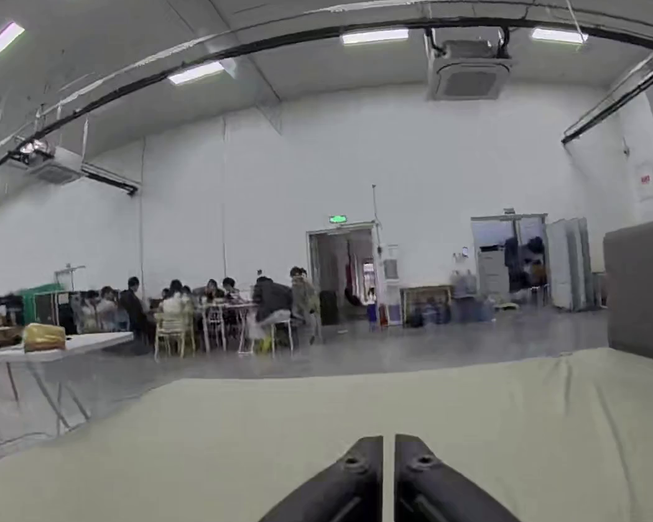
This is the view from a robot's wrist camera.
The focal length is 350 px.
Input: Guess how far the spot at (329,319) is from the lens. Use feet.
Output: 25.6
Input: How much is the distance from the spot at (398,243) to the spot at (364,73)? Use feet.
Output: 12.3
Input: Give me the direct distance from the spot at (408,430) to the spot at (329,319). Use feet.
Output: 23.2
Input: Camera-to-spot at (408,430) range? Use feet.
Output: 2.6
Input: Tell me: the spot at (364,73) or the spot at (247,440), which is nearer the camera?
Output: spot at (247,440)
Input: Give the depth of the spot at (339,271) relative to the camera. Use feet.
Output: 26.0
